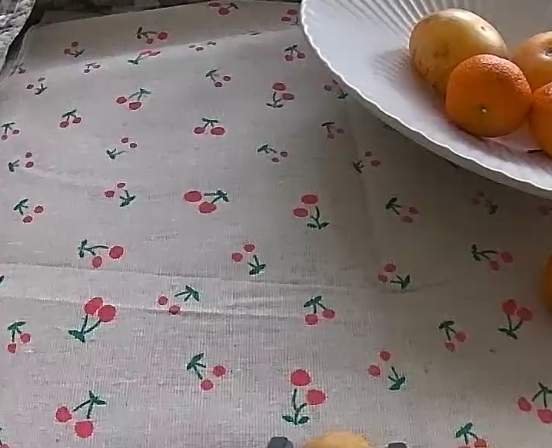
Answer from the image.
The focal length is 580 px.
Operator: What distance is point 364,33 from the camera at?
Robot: 27.1 cm
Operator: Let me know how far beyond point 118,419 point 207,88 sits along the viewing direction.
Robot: 11.0 cm
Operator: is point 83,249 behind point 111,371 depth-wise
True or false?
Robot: true
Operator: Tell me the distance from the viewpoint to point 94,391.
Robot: 17.0 cm
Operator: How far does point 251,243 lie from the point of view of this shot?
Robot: 21.3 cm
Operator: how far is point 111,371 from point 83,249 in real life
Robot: 5.4 cm
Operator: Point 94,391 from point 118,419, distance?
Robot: 1.2 cm
